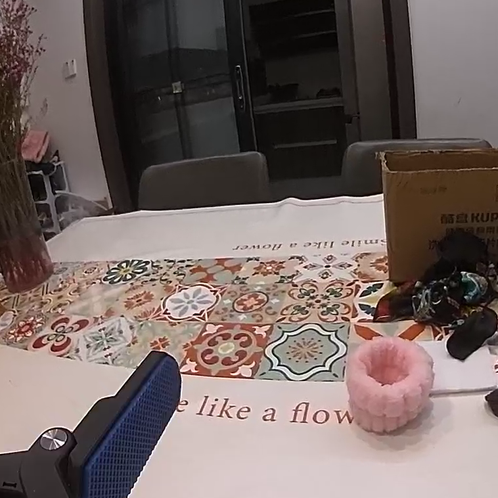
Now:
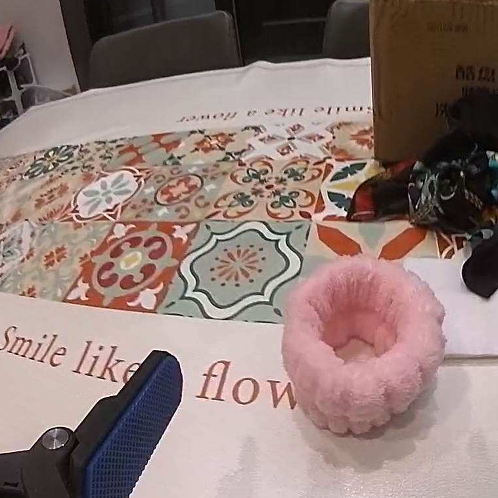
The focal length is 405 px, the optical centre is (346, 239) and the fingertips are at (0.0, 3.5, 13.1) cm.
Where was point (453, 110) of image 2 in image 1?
[440, 245]
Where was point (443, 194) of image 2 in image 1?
[434, 301]
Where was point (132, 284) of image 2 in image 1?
[231, 362]
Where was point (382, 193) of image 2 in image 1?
[395, 303]
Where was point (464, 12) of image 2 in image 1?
[444, 178]
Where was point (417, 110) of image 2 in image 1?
[416, 245]
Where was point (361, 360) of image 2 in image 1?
[390, 384]
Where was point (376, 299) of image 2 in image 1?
[396, 359]
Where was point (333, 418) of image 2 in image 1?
[376, 418]
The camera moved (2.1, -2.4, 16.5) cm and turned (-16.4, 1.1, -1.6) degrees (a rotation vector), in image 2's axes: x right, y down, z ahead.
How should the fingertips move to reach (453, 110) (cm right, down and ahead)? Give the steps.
Match in image 1: (440, 245)
Lens distortion: too large to triangulate
Estimated depth: about 30.2 cm
Right of the camera: about 8.5 cm
Down from the camera: about -10.2 cm
Offset = (right, down, depth) - fingertips = (8.5, -10.2, 30.2) - (0.0, 3.5, 13.1) = (8.5, -13.7, 17.1) cm
Between the fingers? no
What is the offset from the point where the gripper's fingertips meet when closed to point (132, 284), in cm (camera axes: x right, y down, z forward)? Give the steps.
Match in image 1: (231, 362)
Lens distortion: too large to triangulate
Estimated depth: about 26.2 cm
Right of the camera: about -15.4 cm
Down from the camera: about 3.2 cm
Offset = (right, down, depth) - fingertips = (-15.4, 3.2, 26.2) - (0.0, 3.5, 13.1) = (-15.4, -0.3, 13.1) cm
Between the fingers? no
